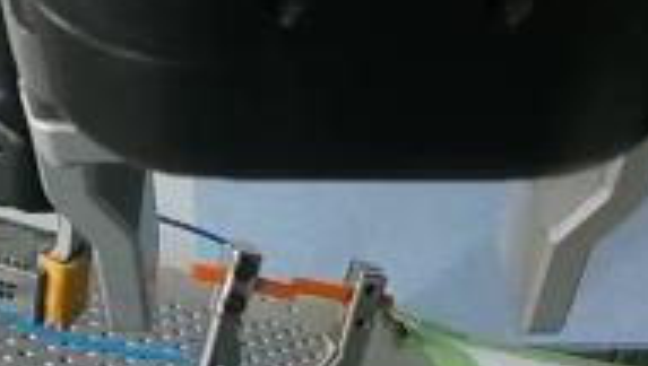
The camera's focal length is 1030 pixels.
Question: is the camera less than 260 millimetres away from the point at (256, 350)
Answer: no

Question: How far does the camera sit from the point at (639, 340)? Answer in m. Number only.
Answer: 0.747

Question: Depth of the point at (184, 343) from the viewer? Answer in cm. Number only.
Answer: 55.7

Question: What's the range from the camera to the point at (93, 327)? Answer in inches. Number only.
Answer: 21.4

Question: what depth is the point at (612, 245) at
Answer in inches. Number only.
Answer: 33.6

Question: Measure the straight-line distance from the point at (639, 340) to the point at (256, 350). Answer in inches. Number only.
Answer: 12.5

